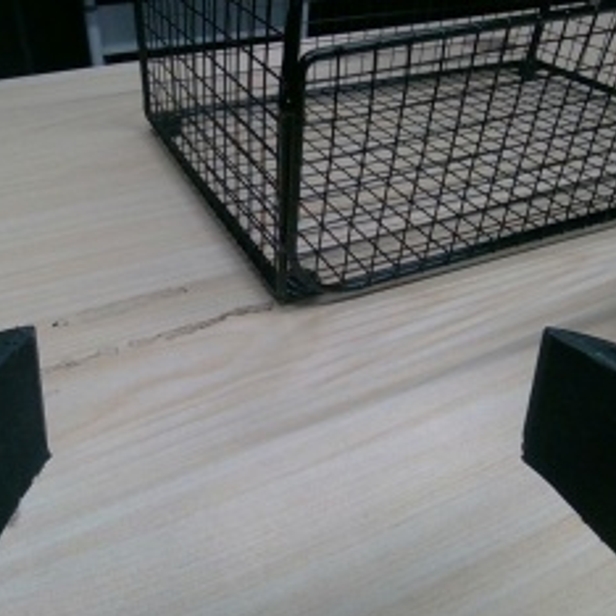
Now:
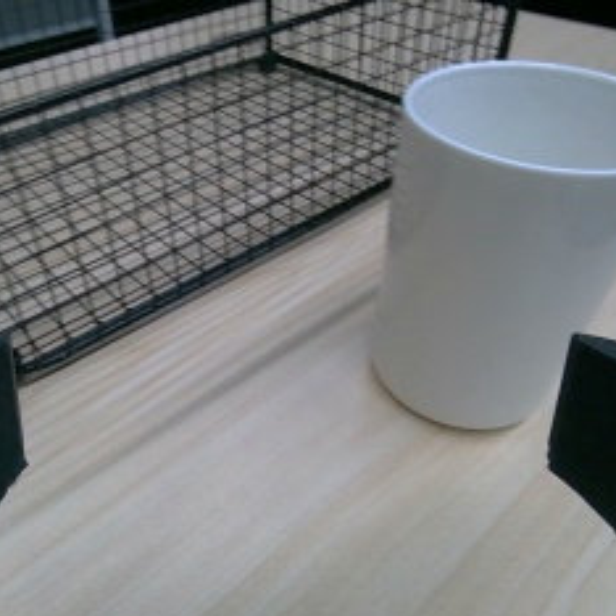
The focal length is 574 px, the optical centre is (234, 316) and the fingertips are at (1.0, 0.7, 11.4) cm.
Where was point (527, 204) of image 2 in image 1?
out of view
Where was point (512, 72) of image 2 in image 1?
out of view
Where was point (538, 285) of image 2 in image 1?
out of view
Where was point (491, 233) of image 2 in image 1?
out of view
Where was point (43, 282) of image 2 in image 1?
[332, 221]
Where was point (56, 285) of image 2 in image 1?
[345, 226]
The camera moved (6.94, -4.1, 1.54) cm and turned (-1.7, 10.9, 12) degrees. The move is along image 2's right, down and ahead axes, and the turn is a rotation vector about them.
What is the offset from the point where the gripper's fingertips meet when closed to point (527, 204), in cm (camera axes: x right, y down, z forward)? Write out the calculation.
Same point in image 1: out of view, so can't triangulate
Depth by eye ≈ 13.2 cm
Right of the camera = (x - centre x) × depth / focal length = (527 - 234) × 13.2 / 574 = 6.7 cm
Down from the camera = (y - centre y) × depth / focal length = (204 - 316) × 13.2 / 574 = -2.6 cm
From the fingertips = (right, down, depth) - fingertips = (6.7, -2.6, 13.2) - (1.0, 0.7, 11.4) = (5.7, -3.3, 1.8) cm
Is that point where the fingertips would close? no
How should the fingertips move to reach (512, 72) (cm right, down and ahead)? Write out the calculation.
Same point in image 1: out of view, so can't triangulate
Depth by eye ≈ 17.7 cm
Right of the camera = (x - centre x) × depth / focal length = (512 - 234) × 17.7 / 574 = 8.6 cm
Down from the camera = (y - centre y) × depth / focal length = (72 - 316) × 17.7 / 574 = -7.5 cm
From the fingertips = (right, down, depth) - fingertips = (8.6, -7.5, 17.7) - (1.0, 0.7, 11.4) = (7.6, -8.2, 6.3) cm
Is that point where the fingertips would close? no
